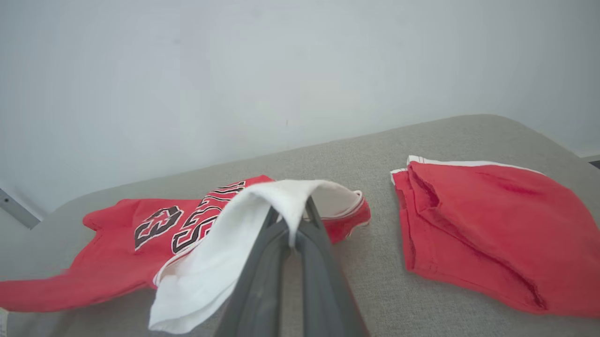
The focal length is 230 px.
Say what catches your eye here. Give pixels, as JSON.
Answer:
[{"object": "garment", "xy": [221, 243]}]

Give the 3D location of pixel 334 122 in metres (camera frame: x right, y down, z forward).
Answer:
(0.090, -0.111, 0.576)

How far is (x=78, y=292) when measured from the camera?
0.242 metres

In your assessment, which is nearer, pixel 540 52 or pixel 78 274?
pixel 78 274

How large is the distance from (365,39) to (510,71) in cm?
33.3

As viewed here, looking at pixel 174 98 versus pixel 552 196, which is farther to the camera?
pixel 174 98

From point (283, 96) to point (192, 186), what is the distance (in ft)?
0.934

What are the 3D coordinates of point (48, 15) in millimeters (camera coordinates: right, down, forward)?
(-546, -331, 461)

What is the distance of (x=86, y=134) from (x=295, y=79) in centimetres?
60.8

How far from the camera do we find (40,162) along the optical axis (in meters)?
0.695

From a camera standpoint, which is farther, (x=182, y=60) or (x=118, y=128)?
(x=118, y=128)

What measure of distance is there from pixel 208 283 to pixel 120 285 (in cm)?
19.5

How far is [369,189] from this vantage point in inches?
11.91

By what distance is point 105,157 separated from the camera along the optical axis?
672 mm

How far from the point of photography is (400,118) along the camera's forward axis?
22.12 inches

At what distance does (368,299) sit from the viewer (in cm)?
20.1

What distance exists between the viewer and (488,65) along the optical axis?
1.584ft

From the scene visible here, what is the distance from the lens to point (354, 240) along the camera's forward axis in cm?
24.7
